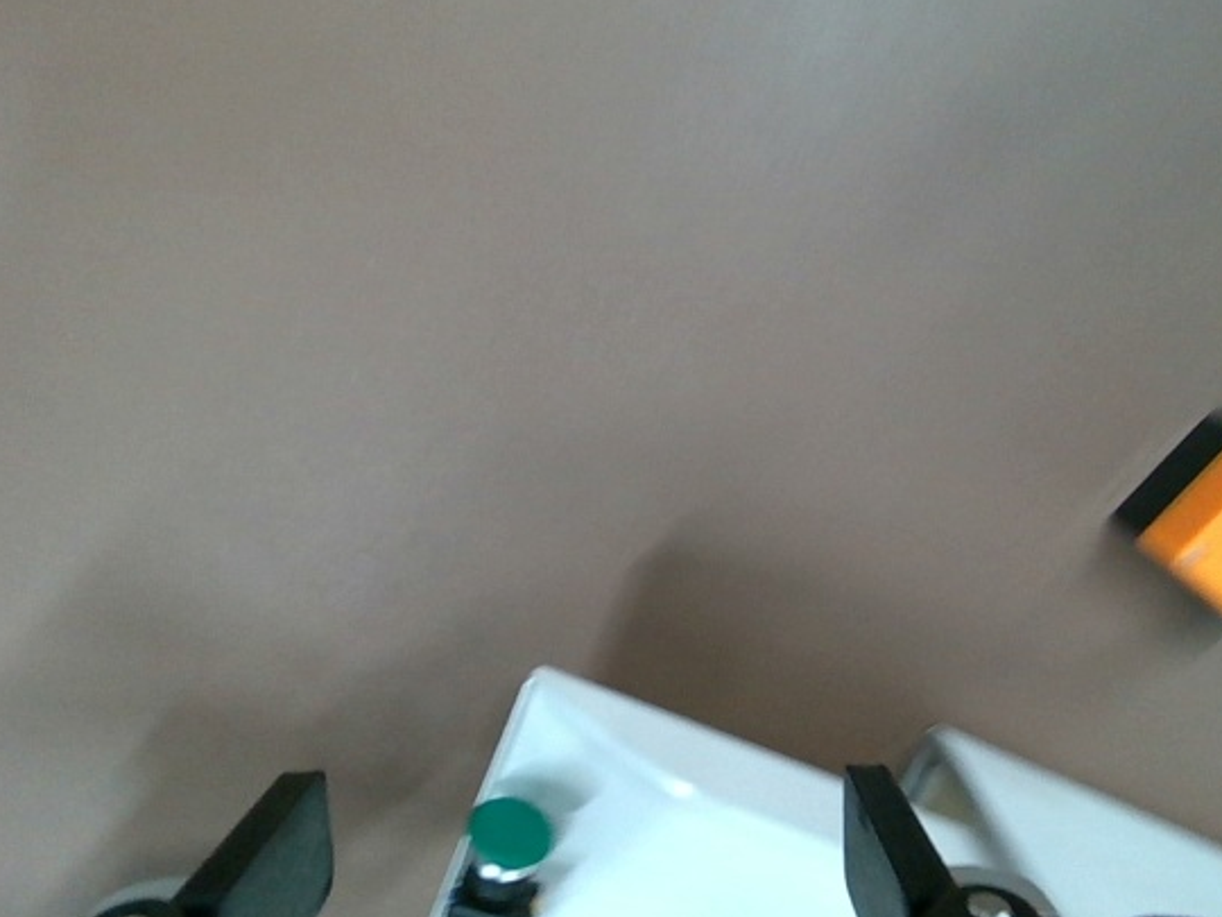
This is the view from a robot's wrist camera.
1. Teleop here, how wide is the green button so I can set the jaws?
A: 34 millimeters
B: 17 millimeters
A
2. Please tell me the depth of the green button as seen from the camera.
A: 682 millimeters
B: 369 millimeters
B
